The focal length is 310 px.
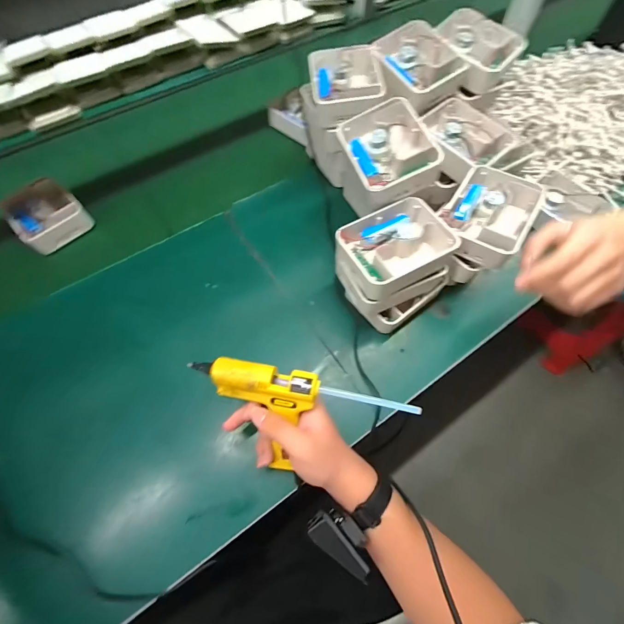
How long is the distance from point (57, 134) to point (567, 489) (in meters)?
1.69

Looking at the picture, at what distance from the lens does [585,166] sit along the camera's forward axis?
58.5cm

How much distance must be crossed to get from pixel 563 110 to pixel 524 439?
99.4cm

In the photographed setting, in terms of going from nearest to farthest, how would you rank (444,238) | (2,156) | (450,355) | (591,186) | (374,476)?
(374,476)
(444,238)
(450,355)
(591,186)
(2,156)

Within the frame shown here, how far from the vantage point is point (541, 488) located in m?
1.01

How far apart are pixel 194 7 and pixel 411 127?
860 mm

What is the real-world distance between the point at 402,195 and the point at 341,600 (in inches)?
24.17

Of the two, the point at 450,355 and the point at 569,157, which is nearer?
the point at 450,355

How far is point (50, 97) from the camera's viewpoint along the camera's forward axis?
65.4 centimetres

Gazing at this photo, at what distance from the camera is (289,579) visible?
50.2 centimetres

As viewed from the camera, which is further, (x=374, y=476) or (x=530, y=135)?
(x=530, y=135)

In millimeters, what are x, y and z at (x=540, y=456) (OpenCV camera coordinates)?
(770, 486, 1055)

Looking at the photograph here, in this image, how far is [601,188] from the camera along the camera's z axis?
58.4 centimetres

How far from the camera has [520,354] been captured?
3.792ft

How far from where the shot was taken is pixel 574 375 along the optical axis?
1.08 metres

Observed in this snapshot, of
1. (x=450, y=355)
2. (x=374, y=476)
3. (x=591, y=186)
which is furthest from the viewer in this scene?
(x=591, y=186)

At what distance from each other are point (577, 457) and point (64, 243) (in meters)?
1.51

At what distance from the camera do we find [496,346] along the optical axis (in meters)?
1.18

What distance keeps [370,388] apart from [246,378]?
0.19m

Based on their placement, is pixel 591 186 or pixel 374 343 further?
pixel 591 186

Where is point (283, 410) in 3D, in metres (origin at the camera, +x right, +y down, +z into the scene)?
(-0.030, 0.104, 0.329)

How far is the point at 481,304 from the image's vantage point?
47.9cm

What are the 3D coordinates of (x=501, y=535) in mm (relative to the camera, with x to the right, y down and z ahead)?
(600, 708, 992)
